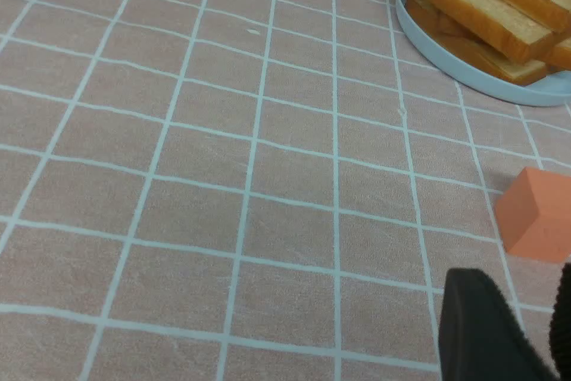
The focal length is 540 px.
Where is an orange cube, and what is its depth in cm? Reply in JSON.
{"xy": [543, 211], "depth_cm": 28.2}
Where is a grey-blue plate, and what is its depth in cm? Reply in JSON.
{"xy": [565, 86], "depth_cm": 44.7}
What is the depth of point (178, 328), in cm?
21.0
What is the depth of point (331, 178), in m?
0.297
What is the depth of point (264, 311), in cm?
22.7
